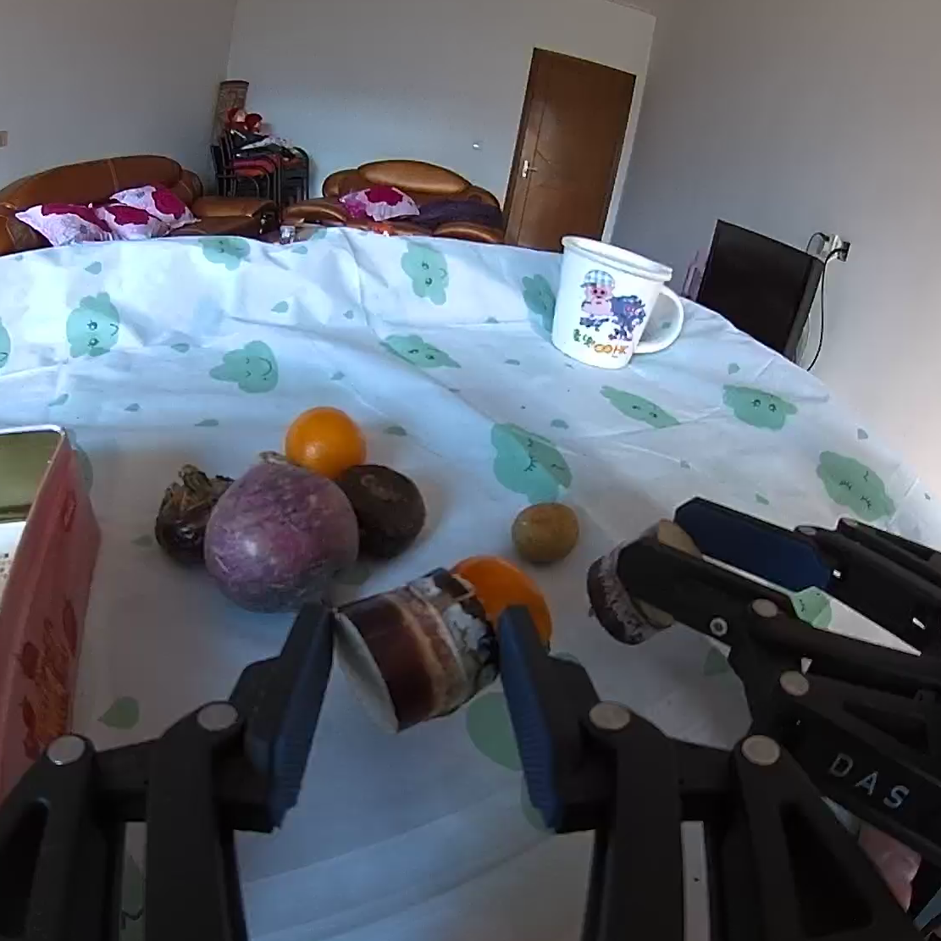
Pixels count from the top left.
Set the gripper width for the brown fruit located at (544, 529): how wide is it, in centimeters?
Around 2.7 centimeters, I'd say.
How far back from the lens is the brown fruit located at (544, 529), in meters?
That's 0.200 meters.
